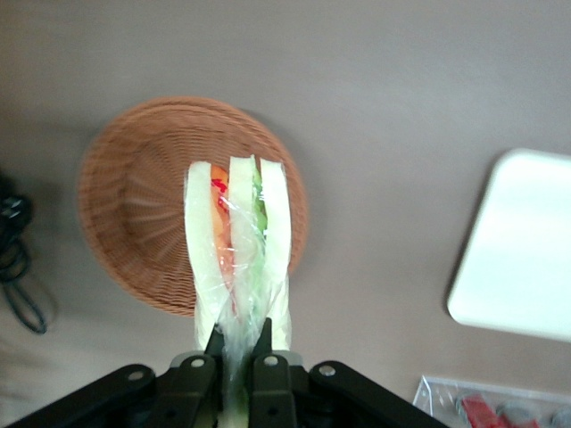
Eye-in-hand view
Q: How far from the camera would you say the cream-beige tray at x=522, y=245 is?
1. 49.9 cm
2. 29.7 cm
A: 1. 49.9 cm
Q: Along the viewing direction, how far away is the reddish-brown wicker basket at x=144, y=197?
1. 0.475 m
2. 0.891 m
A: 1. 0.475 m
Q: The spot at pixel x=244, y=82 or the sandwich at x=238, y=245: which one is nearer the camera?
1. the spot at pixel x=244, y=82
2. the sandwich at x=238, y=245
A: 2. the sandwich at x=238, y=245
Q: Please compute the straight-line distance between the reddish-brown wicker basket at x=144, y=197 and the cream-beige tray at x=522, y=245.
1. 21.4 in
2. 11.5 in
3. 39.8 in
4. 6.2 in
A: 1. 21.4 in
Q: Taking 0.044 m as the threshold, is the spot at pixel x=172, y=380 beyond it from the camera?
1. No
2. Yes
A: 2. Yes
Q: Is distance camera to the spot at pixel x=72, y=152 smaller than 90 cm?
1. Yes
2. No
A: 1. Yes
